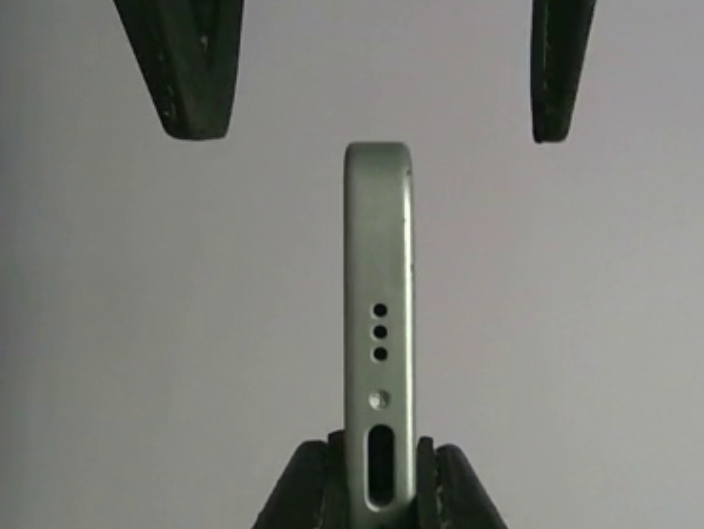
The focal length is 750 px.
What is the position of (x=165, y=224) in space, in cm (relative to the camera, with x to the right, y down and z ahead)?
(-14.7, -3.2, 59.4)

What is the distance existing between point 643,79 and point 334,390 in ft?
1.139

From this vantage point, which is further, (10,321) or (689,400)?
(10,321)

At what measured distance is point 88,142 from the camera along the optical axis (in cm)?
61.7

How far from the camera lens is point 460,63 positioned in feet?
1.974

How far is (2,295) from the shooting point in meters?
0.594

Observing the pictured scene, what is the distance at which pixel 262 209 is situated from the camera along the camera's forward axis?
0.589 meters

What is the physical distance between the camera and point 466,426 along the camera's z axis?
53.7 centimetres

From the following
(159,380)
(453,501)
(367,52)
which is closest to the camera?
(453,501)

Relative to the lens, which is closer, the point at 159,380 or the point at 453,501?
the point at 453,501

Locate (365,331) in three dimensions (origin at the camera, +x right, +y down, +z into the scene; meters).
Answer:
(0.002, 0.007, 0.082)

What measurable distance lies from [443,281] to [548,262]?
0.264ft

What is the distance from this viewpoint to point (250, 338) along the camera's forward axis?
22.32 inches

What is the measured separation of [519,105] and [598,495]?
0.298m

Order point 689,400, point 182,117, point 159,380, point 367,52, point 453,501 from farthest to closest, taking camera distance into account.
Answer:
point 367,52 → point 159,380 → point 689,400 → point 182,117 → point 453,501

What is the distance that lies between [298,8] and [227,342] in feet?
0.943

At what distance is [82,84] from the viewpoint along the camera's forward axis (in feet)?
2.067

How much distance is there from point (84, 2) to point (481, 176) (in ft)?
1.246

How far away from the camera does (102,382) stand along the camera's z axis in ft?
1.873

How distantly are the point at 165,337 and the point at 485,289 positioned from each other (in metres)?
0.245

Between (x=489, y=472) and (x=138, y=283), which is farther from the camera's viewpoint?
(x=138, y=283)

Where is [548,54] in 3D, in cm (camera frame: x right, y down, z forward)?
(2.9, -3.1, 10.9)

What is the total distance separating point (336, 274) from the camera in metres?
0.571
